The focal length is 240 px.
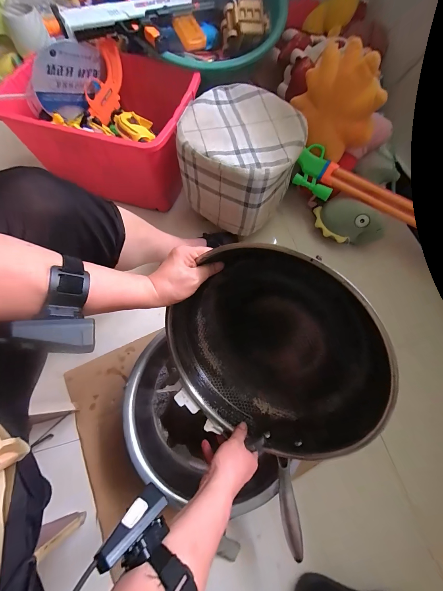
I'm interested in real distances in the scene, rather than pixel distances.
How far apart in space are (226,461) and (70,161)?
79.1 cm

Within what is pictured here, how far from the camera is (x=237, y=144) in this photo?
1.708ft

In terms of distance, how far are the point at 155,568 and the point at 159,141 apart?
679 millimetres

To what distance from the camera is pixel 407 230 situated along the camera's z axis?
64.9 centimetres

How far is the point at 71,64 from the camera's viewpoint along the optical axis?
0.62 meters

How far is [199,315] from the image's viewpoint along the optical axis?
18.32 inches

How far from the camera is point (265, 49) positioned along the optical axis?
0.65 meters

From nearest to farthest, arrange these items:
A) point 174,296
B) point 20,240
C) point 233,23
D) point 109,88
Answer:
point 20,240
point 174,296
point 233,23
point 109,88

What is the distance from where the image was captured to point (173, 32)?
23.19 inches

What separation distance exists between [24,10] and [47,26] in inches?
22.17

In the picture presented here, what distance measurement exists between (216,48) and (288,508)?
1082 mm

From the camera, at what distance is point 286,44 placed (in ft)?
2.33

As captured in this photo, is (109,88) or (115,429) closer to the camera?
(115,429)

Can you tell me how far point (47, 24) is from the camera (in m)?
0.55

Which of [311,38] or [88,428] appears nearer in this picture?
[88,428]

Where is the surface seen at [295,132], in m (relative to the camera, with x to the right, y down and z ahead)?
(0.165, -0.361, 0.539)

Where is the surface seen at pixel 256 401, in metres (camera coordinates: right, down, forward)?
(0.065, 0.197, 0.453)

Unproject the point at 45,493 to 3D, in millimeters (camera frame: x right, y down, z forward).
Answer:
(-271, 305, 375)

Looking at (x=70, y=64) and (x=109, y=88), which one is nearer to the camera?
(x=70, y=64)

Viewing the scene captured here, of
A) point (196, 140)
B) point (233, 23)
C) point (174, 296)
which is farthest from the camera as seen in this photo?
point (233, 23)

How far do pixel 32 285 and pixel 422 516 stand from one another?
92.3cm

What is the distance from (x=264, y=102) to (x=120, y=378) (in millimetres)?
744

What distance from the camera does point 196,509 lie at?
0.906ft
